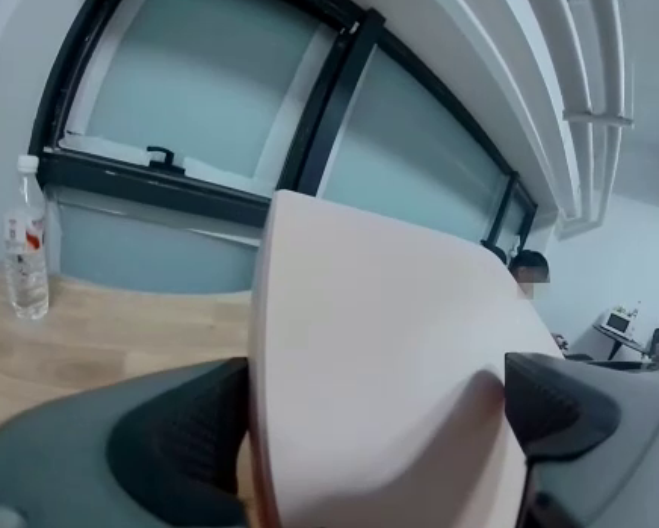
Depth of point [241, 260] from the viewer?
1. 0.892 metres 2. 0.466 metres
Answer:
1
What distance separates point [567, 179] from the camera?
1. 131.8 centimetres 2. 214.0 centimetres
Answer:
1
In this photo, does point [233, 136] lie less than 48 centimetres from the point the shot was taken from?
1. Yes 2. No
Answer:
2
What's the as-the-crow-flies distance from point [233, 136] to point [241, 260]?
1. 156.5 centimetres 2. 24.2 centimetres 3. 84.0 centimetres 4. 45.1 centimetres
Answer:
4
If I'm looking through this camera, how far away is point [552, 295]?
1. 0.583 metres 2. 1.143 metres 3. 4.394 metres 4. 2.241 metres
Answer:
4
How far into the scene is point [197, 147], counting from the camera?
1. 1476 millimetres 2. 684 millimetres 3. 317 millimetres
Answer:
2
